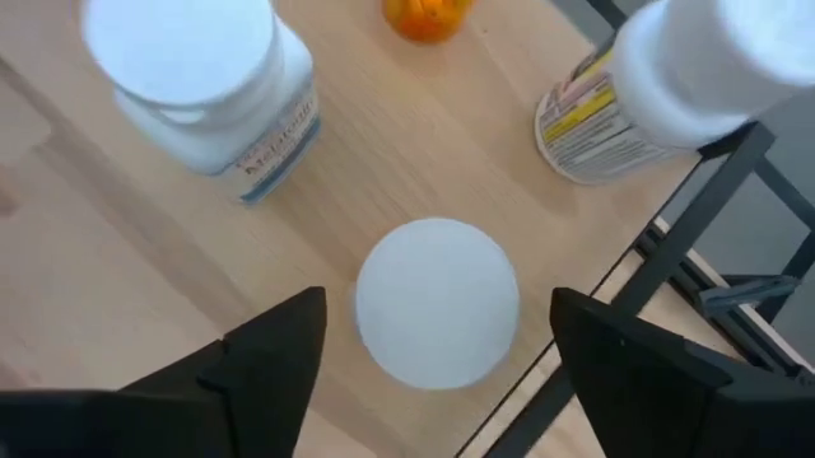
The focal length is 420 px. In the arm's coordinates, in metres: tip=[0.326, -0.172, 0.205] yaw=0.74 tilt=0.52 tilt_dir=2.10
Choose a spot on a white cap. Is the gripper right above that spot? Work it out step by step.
White cap: at (437, 274)
Going straight down, the gripper lands at: (445, 303)
Error right in the image ≈ -0.002 m
Error up in the image ≈ 0.008 m
Image right, in the arm's axes = (cos(yaw), sin(yaw)) = (cos(0.74), sin(0.74)) = (0.738, 0.674)
Image up, in the arm's axes = (-sin(yaw), cos(yaw)) = (-0.674, 0.738)
Move = error right × image right + error up × image up = -0.002 × (0.738, 0.674) + 0.008 × (-0.674, 0.738) = (-0.007, 0.005) m
New position = tip + move = (0.326, -0.172) + (-0.007, 0.005) = (0.319, -0.167) m
Length of the move = √((-0.007)² + 0.005²) = 0.009 m
Lined up (within 0.02 m)? 0.009 < 0.02, so yes
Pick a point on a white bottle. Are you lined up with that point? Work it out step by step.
White bottle: at (204, 76)
Going straight down, the gripper lands at: (445, 303)
Error right in the image ≈ -0.057 m
Error up in the image ≈ 0.048 m
Image right, in the arm's axes = (cos(yaw), sin(yaw)) = (cos(0.74), sin(0.74)) = (0.738, 0.674)
Image up, in the arm's axes = (-sin(yaw), cos(yaw)) = (-0.674, 0.738)
Move = error right × image right + error up × image up = -0.057 × (0.738, 0.674) + 0.048 × (-0.674, 0.738) = (-0.074, -0.003) m
New position = tip + move = (0.326, -0.172) + (-0.074, -0.003) = (0.252, -0.175) m
Length of the move = √((-0.074)² + (-0.003)²) = 0.074 m
Lined up (within 0.02 m)? 0.074 ≥ 0.02, so no
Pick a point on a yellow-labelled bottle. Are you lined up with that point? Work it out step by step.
Yellow-labelled bottle: at (643, 96)
Going straight down, the gripper lands at: (445, 303)
Error right in the image ≈ 0.064 m
Error up in the image ≈ 0.064 m
Image right, in the arm's axes = (cos(yaw), sin(yaw)) = (cos(0.74), sin(0.74)) = (0.738, 0.674)
Image up, in the arm's axes = (-sin(yaw), cos(yaw)) = (-0.674, 0.738)
Move = error right × image right + error up × image up = 0.064 × (0.738, 0.674) + 0.064 × (-0.674, 0.738) = (0.004, 0.090) m
New position = tip + move = (0.326, -0.172) + (0.004, 0.090) = (0.330, -0.082) m
Length of the move = √(0.004² + 0.090²) = 0.090 m
Lined up (within 0.02 m)? 0.090 ≥ 0.02, so no
